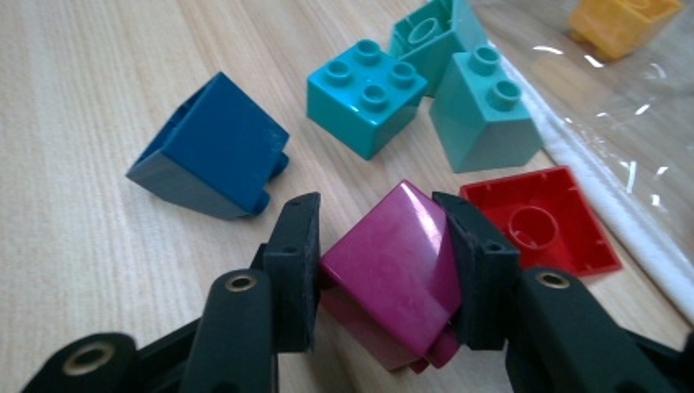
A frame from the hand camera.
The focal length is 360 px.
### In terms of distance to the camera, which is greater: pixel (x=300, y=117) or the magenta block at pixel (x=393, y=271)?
pixel (x=300, y=117)

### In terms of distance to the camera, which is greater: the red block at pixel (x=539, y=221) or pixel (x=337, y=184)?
pixel (x=337, y=184)

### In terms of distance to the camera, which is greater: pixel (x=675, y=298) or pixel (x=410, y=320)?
pixel (x=675, y=298)

